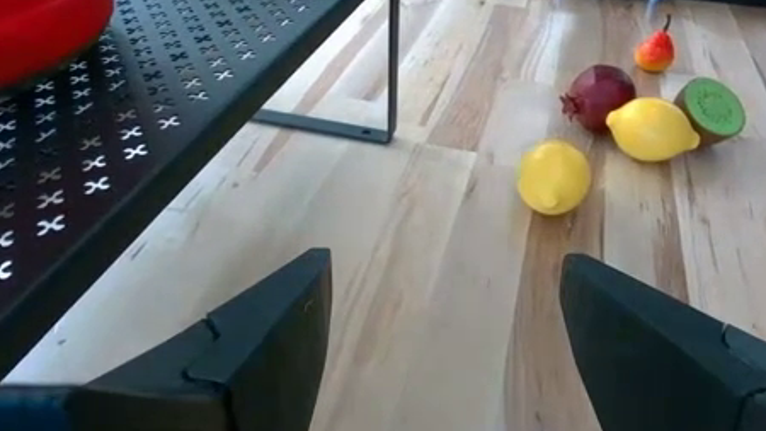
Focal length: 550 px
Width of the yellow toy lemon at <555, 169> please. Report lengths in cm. Probably around 4.2 centimetres.
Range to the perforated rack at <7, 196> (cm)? Maybe 14.2 centimetres.
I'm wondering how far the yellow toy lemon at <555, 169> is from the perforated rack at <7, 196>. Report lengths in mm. Somewhere around 265 millimetres.
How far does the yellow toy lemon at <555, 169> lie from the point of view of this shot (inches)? Roughly 12.7 inches.
